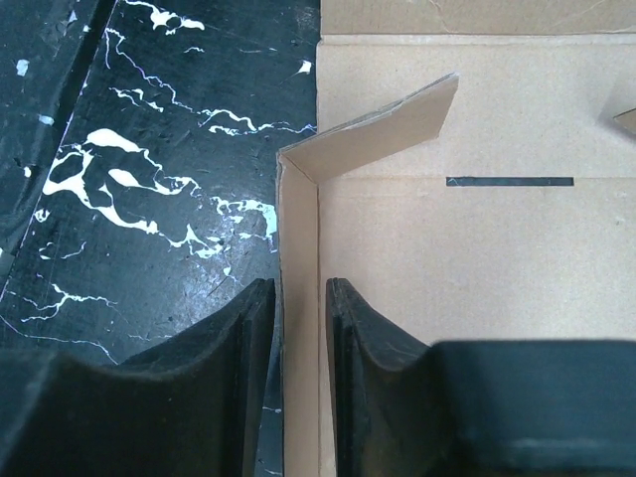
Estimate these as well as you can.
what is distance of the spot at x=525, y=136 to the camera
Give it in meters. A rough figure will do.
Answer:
0.18m.
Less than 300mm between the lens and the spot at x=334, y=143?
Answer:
Yes.
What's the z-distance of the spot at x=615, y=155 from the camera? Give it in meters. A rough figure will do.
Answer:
0.18m.
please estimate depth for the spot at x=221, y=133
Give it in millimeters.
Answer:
183mm.
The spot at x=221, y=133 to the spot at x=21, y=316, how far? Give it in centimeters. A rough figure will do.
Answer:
13cm.
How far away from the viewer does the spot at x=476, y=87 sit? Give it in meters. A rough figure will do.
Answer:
0.18m.
